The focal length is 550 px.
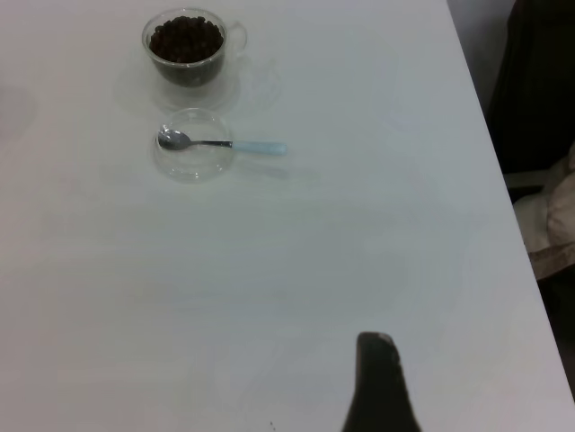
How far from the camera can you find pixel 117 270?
19.67 inches

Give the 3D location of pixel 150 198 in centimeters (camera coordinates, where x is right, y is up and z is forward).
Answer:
(-13.0, 2.2, 54.0)

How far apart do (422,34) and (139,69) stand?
34.0 cm

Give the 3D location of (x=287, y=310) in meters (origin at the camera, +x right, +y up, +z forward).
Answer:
(0.005, -0.079, 0.485)

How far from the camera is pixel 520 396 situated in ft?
1.484

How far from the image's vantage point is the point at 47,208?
1.740ft

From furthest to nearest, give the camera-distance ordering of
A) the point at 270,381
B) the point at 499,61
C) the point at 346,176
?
the point at 499,61, the point at 346,176, the point at 270,381

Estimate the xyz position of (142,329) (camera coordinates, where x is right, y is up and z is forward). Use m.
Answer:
(-0.121, -0.093, 0.472)

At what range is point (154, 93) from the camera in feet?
2.001

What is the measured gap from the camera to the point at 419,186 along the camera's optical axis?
1.825ft

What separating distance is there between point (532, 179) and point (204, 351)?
0.815m

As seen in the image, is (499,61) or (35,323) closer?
(35,323)

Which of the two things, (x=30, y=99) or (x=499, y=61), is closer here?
(x=30, y=99)

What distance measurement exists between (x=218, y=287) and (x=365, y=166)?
0.199m

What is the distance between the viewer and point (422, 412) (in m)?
0.444

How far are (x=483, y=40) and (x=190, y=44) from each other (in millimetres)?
626

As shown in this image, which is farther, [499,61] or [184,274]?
[499,61]

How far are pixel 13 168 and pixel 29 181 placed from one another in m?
0.024

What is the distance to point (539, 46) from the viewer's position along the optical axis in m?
0.870

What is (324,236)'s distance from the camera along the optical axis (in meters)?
0.524

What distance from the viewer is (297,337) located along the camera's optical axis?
472 mm

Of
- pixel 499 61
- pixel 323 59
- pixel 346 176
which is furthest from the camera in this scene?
pixel 499 61

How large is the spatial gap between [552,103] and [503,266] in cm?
57.6
